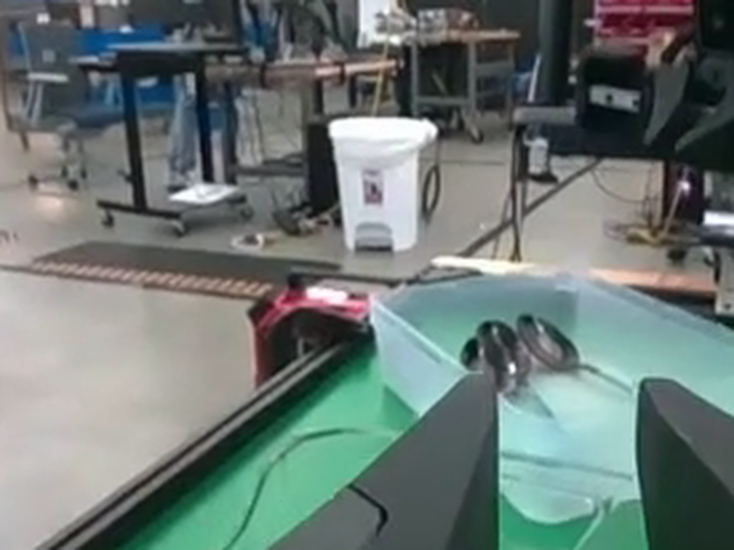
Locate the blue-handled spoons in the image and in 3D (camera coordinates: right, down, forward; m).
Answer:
[532,340], at (0.134, 0.053, 0.689)

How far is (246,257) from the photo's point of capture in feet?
14.924

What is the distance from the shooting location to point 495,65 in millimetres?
6230

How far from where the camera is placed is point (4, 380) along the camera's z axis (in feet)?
10.570

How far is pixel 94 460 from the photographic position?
2613 millimetres

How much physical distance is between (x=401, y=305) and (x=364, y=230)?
3.856 metres

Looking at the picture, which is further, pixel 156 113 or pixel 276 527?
pixel 156 113

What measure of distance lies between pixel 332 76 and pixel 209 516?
516.4 cm

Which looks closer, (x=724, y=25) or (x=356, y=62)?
(x=724, y=25)

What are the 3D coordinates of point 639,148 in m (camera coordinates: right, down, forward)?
(0.179, -0.083, 0.549)

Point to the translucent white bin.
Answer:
[420,351]

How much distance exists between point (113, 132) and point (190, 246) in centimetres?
193.9

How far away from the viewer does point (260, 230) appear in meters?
4.984

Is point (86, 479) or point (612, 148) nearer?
point (612, 148)

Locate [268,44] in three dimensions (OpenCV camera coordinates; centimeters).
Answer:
(-60.7, -146.3, 559.4)

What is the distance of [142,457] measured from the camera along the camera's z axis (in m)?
2.609

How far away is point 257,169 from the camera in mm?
5582

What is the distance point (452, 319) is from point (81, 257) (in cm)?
423.0

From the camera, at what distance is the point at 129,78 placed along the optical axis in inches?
199.58
